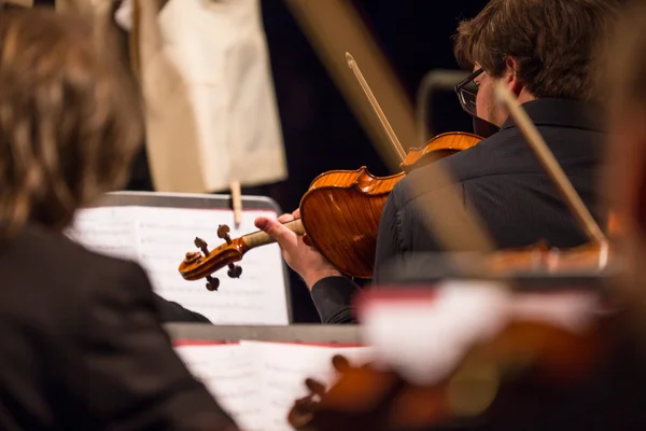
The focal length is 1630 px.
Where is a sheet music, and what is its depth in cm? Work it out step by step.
Pixel: (171, 247)
Edge pixels: (81, 212), (285, 299)
Size in pixels = sqrt((285 - 81)**2 + (299 - 212)**2) = 222 px
Physical size ~ 35.0 cm
Distance = focal length * physical size / size in pixels = 1630 * 35.0 / 222 = 257.0 cm
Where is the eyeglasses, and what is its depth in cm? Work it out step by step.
Pixel: (468, 93)
Edge pixels: (466, 112), (473, 72)
Size in pixels = sqrt((473 - 466)**2 + (112 - 72)**2) = 41 px
Physical size ~ 6.4 cm
Distance = focal length * physical size / size in pixels = 1630 * 6.4 / 41 = 254.4 cm
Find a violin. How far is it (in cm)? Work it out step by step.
Pixel: (329, 218)
Edge pixels: (185, 278), (480, 140)
Size in pixels = sqrt((480 - 185)**2 + (278 - 140)**2) = 326 px
Physical size ~ 49.6 cm
Distance = focal length * physical size / size in pixels = 1630 * 49.6 / 326 = 248.0 cm
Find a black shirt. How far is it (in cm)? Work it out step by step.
Pixel: (492, 194)
Edge pixels: (311, 293), (604, 134)
Size in pixels = sqrt((604 - 311)**2 + (293 - 134)**2) = 333 px
Physical size ~ 44.4 cm
Distance = focal length * physical size / size in pixels = 1630 * 44.4 / 333 = 217.3 cm
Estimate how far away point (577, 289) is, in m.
1.50
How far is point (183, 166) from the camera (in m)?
2.37
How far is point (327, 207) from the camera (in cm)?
249.3
